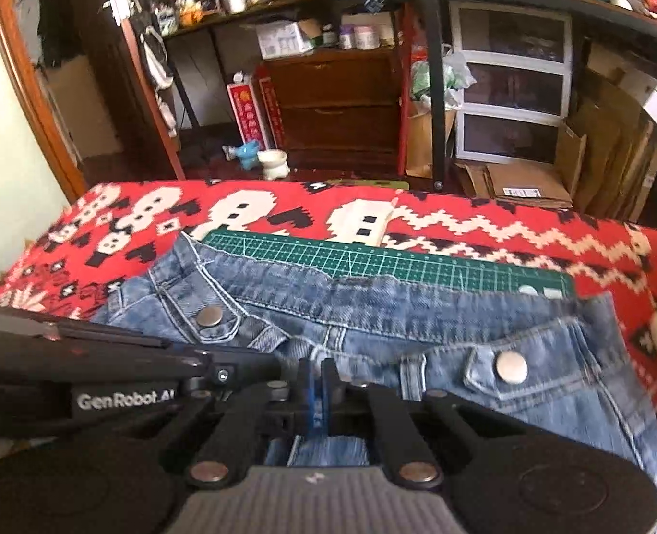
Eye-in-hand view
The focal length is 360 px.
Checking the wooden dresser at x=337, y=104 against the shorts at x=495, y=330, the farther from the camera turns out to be the wooden dresser.
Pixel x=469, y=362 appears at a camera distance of 6.5 inches.
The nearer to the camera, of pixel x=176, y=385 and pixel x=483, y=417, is pixel x=483, y=417.
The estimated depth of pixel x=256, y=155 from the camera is 61.0 inches.
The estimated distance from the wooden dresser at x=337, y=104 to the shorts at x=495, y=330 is 48.2 inches.
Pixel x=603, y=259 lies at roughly 8.6 inches from the camera.
